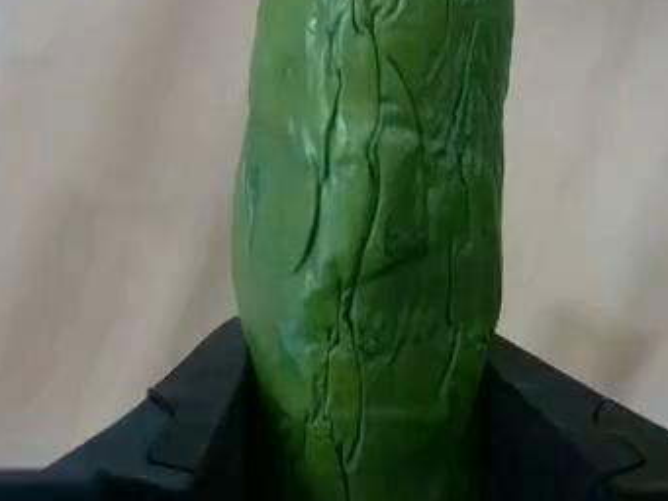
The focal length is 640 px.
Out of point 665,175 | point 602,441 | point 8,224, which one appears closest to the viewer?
point 602,441

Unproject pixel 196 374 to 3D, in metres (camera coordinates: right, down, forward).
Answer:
(-0.018, 0.016, 0.080)

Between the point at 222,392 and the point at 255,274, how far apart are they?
0.01 meters

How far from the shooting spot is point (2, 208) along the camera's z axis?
0.506 ft

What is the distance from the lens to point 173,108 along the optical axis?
0.16 metres

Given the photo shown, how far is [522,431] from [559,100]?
0.12 meters

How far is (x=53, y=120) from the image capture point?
0.512 feet

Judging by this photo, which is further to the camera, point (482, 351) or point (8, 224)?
point (8, 224)

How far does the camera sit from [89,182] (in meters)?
0.16

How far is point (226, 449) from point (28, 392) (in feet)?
0.36

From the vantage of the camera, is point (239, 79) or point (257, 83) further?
point (239, 79)

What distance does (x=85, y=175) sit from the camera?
0.16 m

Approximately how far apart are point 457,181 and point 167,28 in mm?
113

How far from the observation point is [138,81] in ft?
0.52

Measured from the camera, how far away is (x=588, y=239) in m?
0.17

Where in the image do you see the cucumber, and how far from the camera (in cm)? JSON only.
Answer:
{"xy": [375, 216], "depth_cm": 7.2}

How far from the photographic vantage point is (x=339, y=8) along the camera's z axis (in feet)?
0.24

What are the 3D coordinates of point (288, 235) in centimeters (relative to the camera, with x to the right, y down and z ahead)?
(-0.5, -0.2, 7.6)
